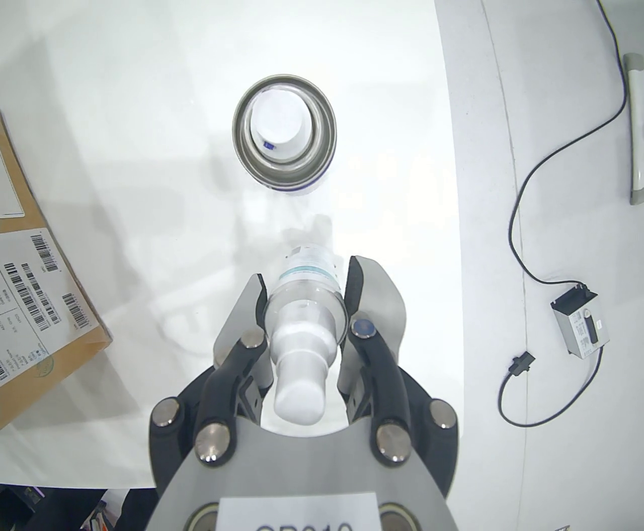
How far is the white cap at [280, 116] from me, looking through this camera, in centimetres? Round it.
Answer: 9 cm
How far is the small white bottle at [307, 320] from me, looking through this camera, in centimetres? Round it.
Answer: 8 cm
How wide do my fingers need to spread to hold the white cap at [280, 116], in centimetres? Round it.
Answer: 2 cm
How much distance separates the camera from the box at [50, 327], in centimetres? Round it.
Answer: 19 cm
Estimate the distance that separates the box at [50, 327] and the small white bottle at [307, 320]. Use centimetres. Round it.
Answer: 24 cm
